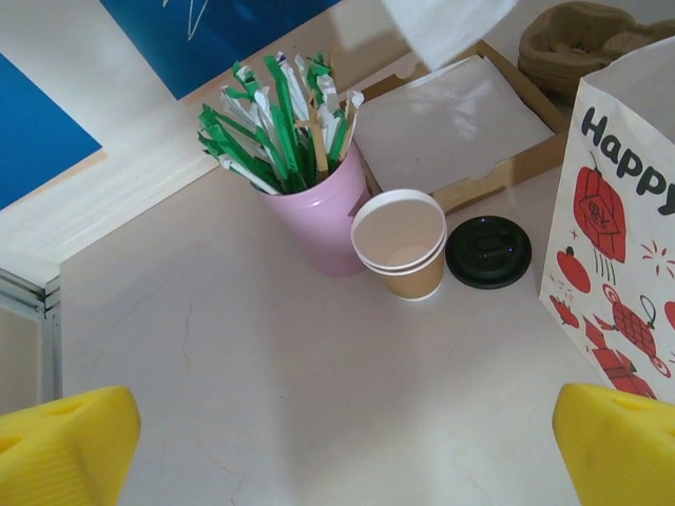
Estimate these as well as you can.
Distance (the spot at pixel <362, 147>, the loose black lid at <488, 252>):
211 millimetres
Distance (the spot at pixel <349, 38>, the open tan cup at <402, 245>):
404 millimetres
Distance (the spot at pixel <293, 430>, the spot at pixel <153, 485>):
168 millimetres
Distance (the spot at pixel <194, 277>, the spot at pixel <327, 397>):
263 millimetres
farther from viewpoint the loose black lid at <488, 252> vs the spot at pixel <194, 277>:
the spot at pixel <194, 277>
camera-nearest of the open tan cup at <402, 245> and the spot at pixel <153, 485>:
the open tan cup at <402, 245>
